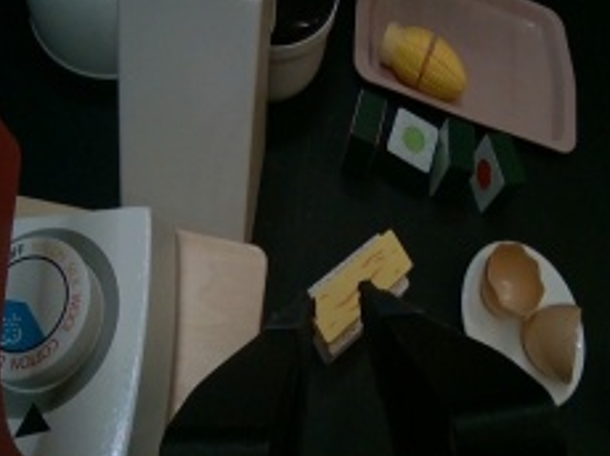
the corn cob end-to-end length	75 millimeters
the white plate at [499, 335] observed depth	294 millimeters
